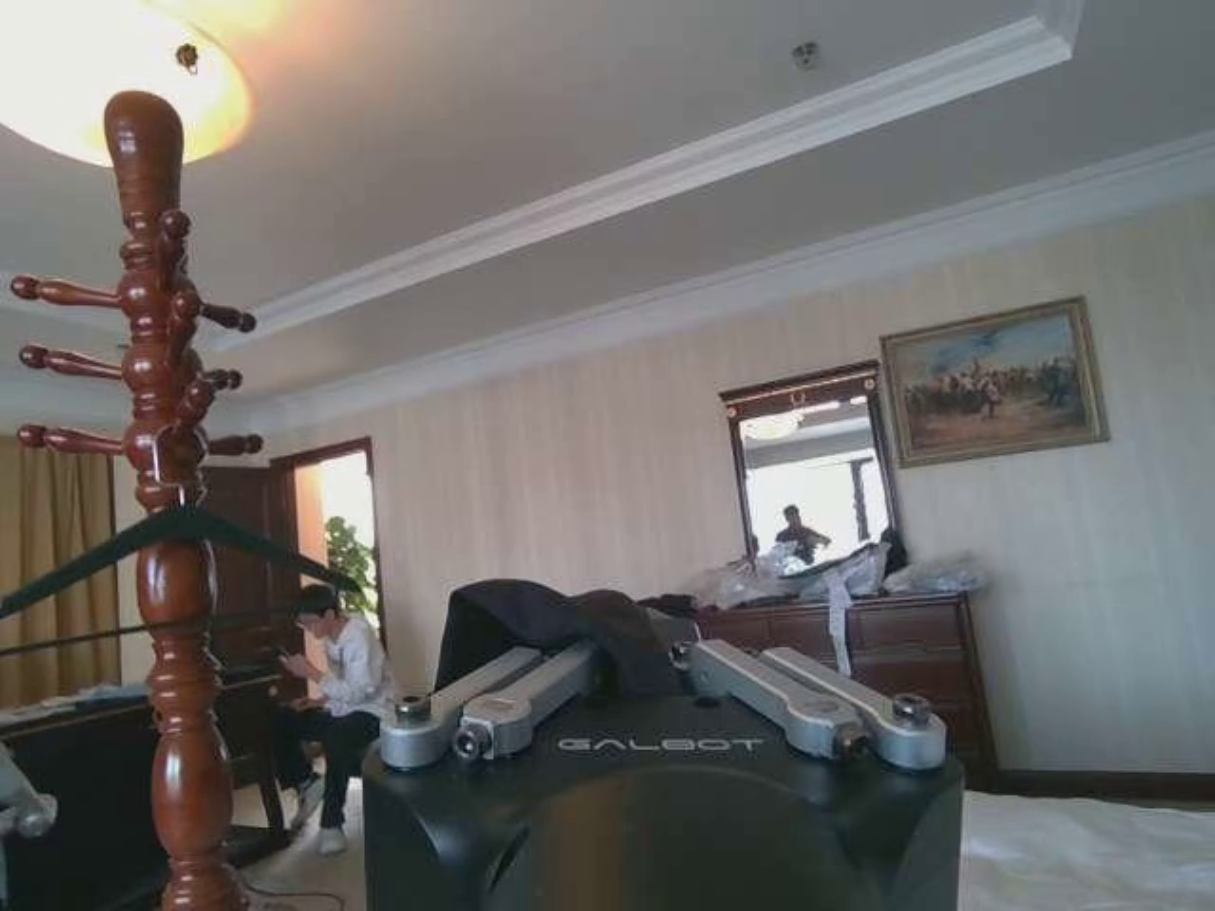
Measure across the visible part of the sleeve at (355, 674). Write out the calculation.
Physical size ≈ 33.0 cm
Edges: (338, 701), (376, 642)
Size in the image = sqrt((376 - 338)^2 + (701 - 642)^2) = 70 px
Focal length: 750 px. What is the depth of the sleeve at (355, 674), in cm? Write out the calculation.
Distance = focal length * physical size / size in the image = 750 * 33.0 / 70 = 353.6 cm
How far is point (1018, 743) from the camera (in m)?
3.050
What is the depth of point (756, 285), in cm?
370.6
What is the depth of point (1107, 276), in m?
3.021
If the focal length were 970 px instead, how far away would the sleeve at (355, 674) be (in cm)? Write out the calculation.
Distance = focal length * physical size / size in the image = 970 * 33.0 / 70 = 457.3 cm
